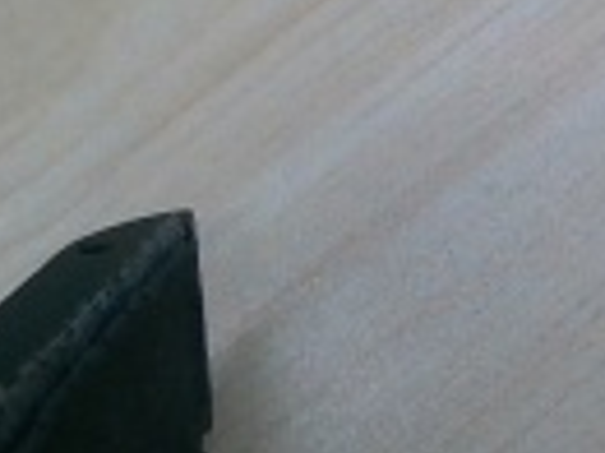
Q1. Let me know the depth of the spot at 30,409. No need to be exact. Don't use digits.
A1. Sixty-eight millimetres.

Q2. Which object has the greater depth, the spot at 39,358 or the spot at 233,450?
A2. The spot at 233,450.

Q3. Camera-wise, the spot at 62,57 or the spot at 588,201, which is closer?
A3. The spot at 588,201.

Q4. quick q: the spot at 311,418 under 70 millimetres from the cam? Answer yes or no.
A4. No.

